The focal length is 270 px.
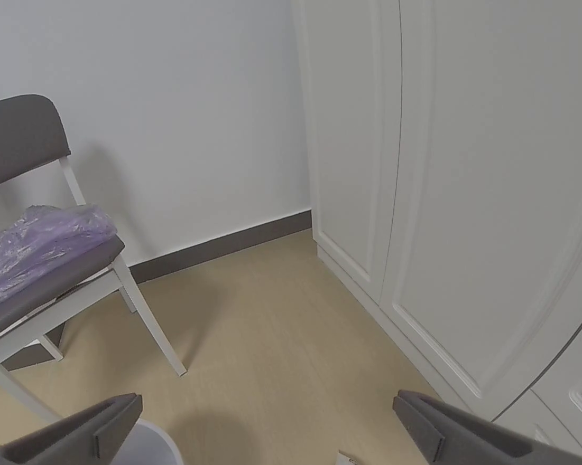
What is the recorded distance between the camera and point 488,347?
1.314ft

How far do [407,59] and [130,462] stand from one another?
0.903 meters

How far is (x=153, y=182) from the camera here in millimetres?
897

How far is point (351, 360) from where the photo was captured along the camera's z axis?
682 millimetres

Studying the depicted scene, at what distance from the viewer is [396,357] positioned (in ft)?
2.208

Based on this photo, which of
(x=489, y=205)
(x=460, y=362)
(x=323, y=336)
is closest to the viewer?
(x=489, y=205)

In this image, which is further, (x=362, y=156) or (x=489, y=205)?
(x=362, y=156)

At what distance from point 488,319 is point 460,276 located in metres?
0.088

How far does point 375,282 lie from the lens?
714 millimetres

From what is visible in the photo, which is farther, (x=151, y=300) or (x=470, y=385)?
(x=151, y=300)

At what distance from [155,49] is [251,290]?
870mm

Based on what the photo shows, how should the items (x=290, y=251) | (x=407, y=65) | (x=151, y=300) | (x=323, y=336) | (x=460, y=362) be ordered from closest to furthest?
1. (x=407, y=65)
2. (x=460, y=362)
3. (x=323, y=336)
4. (x=151, y=300)
5. (x=290, y=251)

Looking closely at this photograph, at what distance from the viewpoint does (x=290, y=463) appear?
460 millimetres

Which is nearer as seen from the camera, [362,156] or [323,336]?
[362,156]

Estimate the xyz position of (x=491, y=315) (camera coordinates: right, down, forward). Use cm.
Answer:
(33.9, 13.0, 38.9)

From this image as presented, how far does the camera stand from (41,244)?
368 millimetres

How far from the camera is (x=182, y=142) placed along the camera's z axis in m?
0.884

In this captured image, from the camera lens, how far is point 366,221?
68.4cm

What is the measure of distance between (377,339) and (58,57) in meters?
1.283

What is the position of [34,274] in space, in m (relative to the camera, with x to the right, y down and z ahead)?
(-0.440, 0.061, 0.347)

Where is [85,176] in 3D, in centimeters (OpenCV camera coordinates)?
(-69.0, -20.8, 77.7)

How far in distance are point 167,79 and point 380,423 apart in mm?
1135

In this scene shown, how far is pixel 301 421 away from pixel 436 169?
0.596 meters
